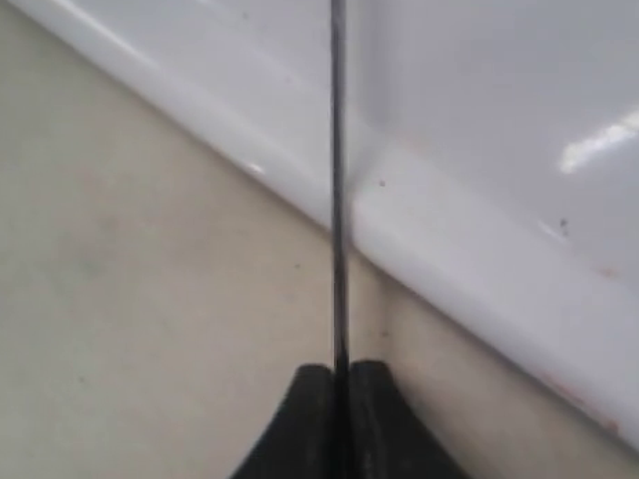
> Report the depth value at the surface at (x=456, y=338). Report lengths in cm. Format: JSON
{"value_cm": 12.6}
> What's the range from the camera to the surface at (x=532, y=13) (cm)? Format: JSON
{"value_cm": 10.9}
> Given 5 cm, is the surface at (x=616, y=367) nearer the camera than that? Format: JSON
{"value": false}
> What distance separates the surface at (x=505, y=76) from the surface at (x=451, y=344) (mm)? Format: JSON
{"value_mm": 49}
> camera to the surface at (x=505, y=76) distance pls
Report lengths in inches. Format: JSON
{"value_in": 4.4}
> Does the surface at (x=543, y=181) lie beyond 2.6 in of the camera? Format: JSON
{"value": true}
